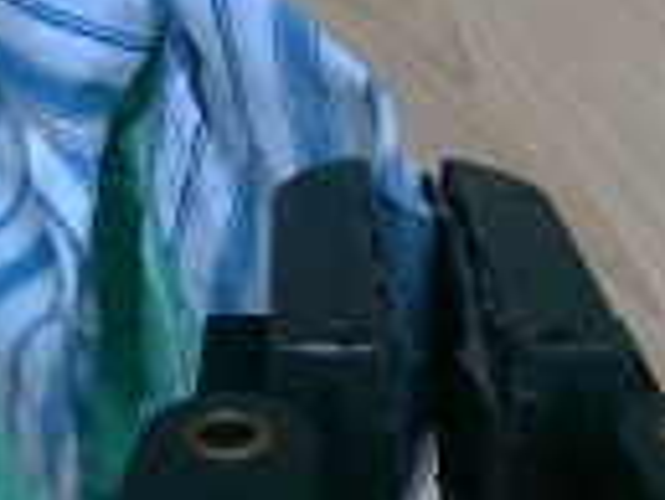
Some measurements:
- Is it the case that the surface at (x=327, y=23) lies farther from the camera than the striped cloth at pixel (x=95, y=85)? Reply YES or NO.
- YES
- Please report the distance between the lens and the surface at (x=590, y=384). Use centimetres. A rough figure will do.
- Roughly 7 centimetres
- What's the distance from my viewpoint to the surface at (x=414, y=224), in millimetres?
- Roughly 94 millimetres
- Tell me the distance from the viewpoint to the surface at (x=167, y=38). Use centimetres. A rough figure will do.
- Roughly 10 centimetres
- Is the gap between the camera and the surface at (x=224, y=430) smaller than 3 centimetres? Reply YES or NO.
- NO
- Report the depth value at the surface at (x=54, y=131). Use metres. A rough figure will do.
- Roughly 0.10 metres
